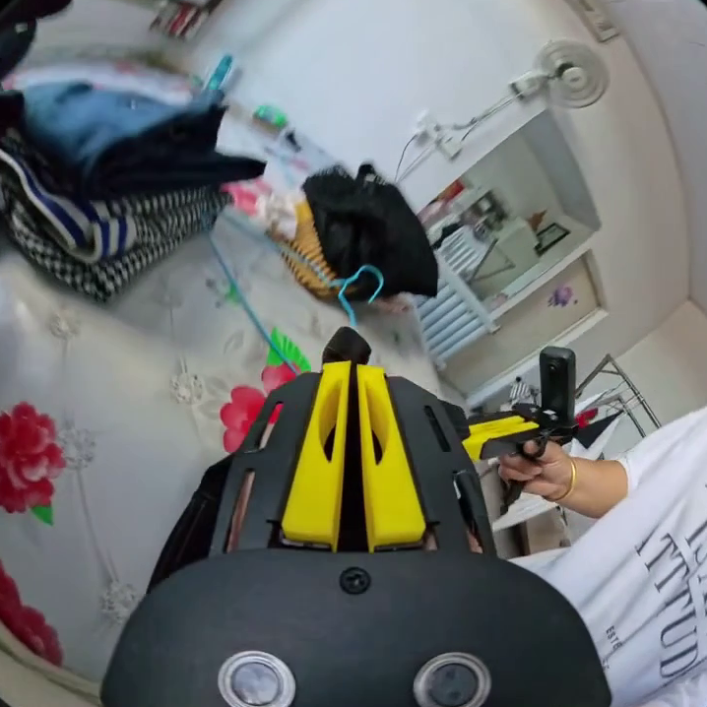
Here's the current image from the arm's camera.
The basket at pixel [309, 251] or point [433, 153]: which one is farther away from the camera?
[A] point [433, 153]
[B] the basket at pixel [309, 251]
[A]
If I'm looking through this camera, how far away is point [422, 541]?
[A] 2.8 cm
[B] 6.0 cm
[B]
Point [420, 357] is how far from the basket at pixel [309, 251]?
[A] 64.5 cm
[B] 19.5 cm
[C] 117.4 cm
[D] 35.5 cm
[D]
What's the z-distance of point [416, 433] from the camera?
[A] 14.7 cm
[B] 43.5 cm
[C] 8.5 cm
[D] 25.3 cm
[C]
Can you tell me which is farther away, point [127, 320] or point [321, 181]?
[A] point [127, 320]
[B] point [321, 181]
[B]
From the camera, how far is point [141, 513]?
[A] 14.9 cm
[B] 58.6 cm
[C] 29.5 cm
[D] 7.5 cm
[A]
